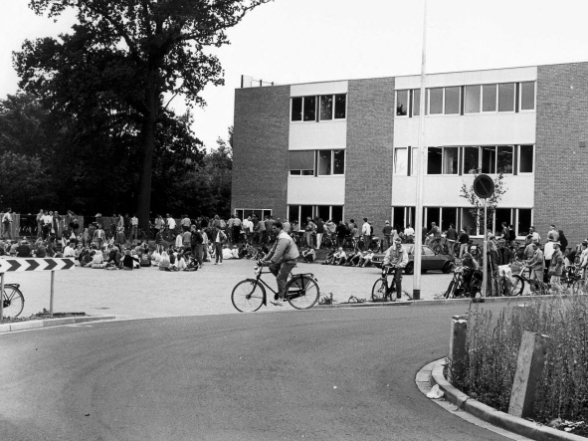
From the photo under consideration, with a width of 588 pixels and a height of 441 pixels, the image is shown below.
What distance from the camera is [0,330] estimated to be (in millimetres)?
15179

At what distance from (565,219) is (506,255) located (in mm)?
11228

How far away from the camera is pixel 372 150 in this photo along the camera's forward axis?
49.5 metres

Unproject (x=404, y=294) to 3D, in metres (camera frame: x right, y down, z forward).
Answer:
(3.13, 2.09, 24.66)

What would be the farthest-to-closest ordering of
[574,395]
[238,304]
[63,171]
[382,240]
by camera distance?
1. [63,171]
2. [382,240]
3. [238,304]
4. [574,395]

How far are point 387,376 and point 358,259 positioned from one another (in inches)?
1136

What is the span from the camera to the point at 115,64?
48262mm

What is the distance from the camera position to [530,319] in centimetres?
981

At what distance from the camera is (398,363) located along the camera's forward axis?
11701 mm

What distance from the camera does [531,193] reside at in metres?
44.6

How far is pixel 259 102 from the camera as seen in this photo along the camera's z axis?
53955 mm

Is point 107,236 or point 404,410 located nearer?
point 404,410

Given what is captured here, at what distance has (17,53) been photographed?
5090cm

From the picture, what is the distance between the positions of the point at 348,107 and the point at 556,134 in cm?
1224

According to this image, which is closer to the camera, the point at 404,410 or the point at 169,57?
the point at 404,410

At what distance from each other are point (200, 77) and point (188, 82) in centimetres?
92

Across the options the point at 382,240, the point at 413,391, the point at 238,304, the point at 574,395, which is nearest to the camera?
the point at 574,395

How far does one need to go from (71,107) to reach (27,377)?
137 ft

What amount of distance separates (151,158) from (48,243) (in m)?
10.9

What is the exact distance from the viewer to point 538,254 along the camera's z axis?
25401 mm

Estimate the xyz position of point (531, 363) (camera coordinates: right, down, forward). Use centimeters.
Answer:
(228, 138, 833)

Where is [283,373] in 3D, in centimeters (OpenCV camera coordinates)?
(-13, 186, 1056)

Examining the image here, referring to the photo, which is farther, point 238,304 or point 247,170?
point 247,170
